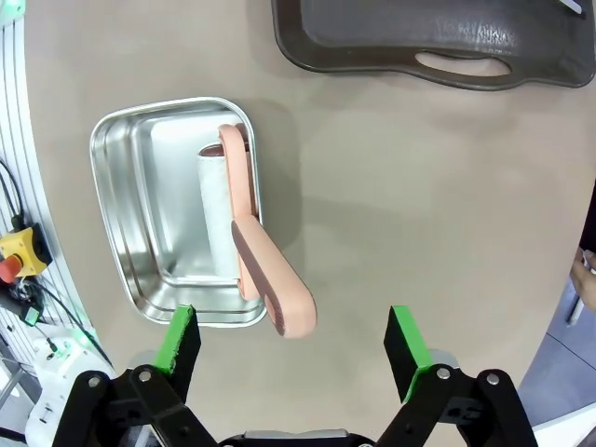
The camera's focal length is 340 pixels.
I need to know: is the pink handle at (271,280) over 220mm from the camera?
Nope
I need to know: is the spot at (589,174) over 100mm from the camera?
Yep
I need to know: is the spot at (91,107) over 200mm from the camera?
Yep
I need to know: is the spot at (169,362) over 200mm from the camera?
Nope
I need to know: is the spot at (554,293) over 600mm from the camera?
Nope
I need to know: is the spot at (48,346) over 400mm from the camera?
Yep
